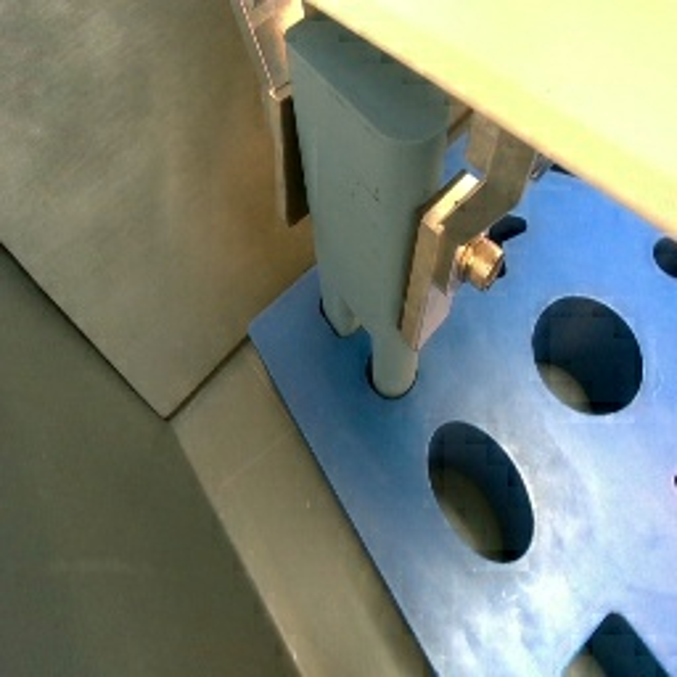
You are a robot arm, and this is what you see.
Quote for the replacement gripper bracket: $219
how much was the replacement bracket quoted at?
The replacement gripper bracket was quoted at $219.
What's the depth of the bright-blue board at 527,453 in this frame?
16.0 cm
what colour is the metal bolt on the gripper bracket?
brassy gold
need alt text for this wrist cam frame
A grey two-pronged part held by metal gripper jaws sits with its prongs in the holes of a blue panel.
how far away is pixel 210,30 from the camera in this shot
22.8 cm
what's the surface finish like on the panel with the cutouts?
smooth with a slight sheen
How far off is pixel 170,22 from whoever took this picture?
22.0 cm
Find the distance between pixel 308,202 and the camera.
14.7 cm
